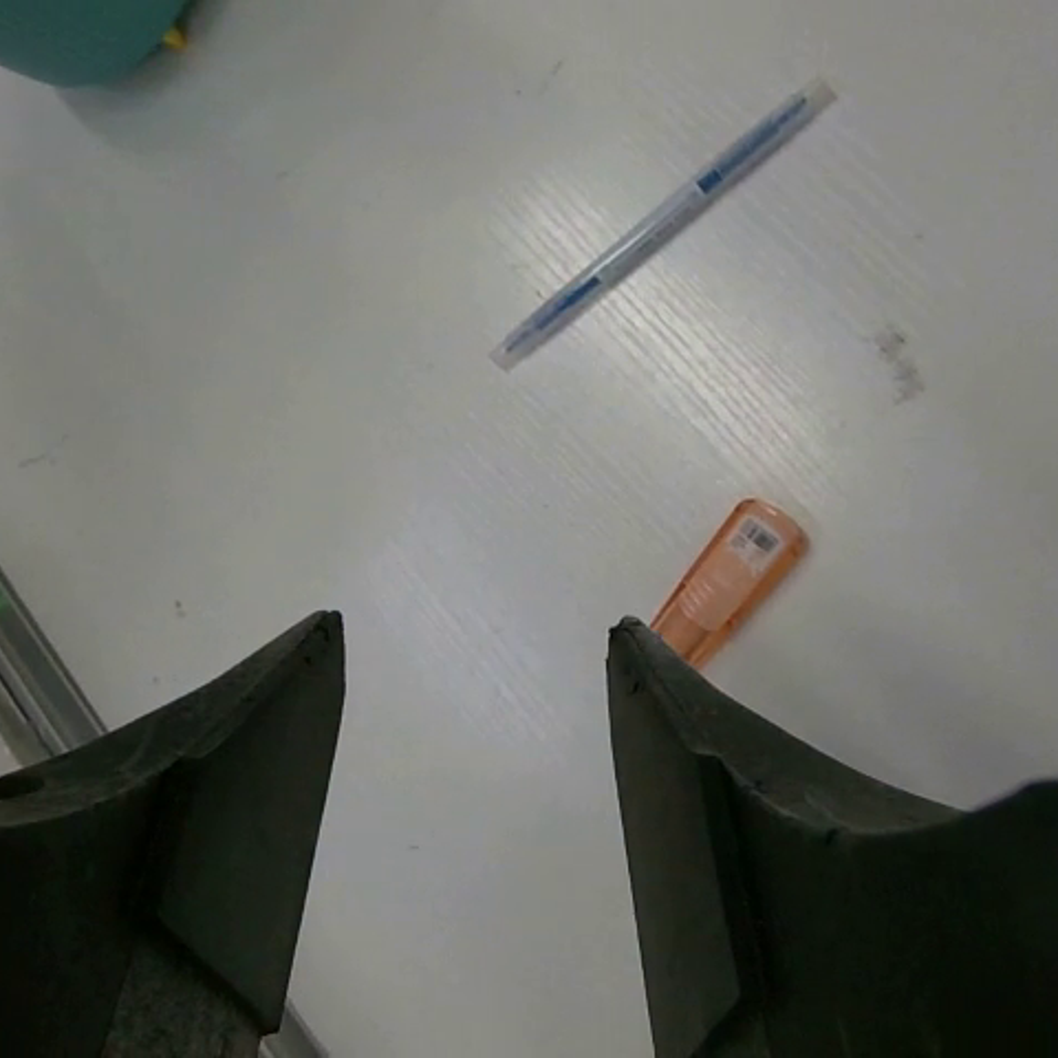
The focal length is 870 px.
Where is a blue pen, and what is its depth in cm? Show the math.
Position in the image: (787, 120)
Edge pixels: (499, 362), (827, 85)
Size in pixels = sqrt((827 - 499)^2 + (362 - 85)^2) = 429 px
Real size ≈ 15.4 cm
Depth = focal length * real size / size in pixels = 870 * 15.4 / 429 = 31.2 cm
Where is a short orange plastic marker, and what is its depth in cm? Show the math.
Position in the image: (759, 545)
Edge pixels: (700, 555), (757, 605)
Size in pixels = sqrt((757 - 700)^2 + (605 - 555)^2) = 76 px
Real size ≈ 2.6 cm
Depth = focal length * real size / size in pixels = 870 * 2.6 / 76 = 29.8 cm
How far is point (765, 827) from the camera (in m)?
0.062
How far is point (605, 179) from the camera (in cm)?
33.2
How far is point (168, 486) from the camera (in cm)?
42.7
